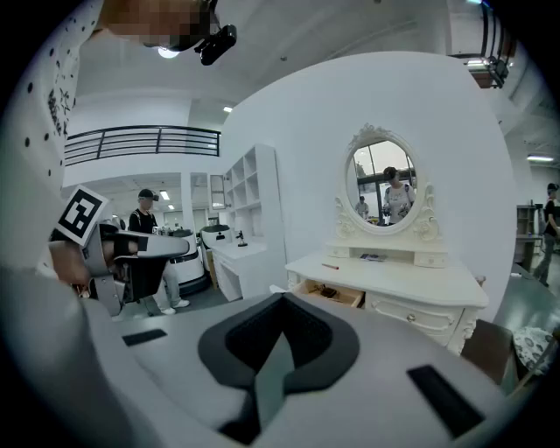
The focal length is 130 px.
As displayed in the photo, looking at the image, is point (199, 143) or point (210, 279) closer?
point (210, 279)

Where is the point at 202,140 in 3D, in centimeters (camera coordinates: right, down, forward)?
(-212.0, -231.3, 285.9)

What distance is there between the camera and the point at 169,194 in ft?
10.34

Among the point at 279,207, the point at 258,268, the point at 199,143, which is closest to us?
the point at 258,268

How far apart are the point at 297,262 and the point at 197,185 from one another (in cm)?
348.2

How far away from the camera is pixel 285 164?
1.32 metres

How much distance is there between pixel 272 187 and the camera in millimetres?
1403

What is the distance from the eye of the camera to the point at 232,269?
1.22 metres

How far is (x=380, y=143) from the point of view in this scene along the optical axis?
2.119 feet

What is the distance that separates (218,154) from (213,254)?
2.81m

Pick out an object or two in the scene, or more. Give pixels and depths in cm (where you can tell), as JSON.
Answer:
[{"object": "open drawer", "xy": [332, 293], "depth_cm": 66.2}, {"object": "oval mirror", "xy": [385, 184]}]

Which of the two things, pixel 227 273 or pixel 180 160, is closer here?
pixel 227 273

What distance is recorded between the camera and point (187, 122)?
258.0 centimetres

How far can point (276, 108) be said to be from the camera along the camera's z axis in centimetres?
127.4

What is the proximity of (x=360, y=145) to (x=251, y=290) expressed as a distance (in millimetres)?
1518

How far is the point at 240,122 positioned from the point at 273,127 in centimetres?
120.0

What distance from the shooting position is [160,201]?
309.0 centimetres

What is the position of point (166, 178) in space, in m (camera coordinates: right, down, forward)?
(-2.930, -1.241, 2.628)
